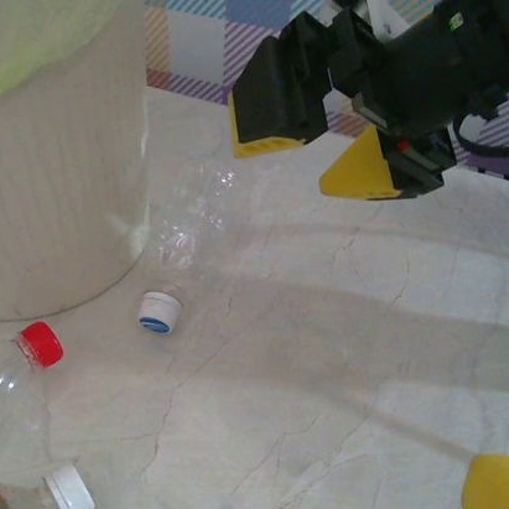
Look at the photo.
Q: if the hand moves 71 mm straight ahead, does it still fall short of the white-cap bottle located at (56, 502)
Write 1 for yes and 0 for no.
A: 1
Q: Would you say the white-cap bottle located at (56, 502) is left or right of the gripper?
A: Left, no doubt.
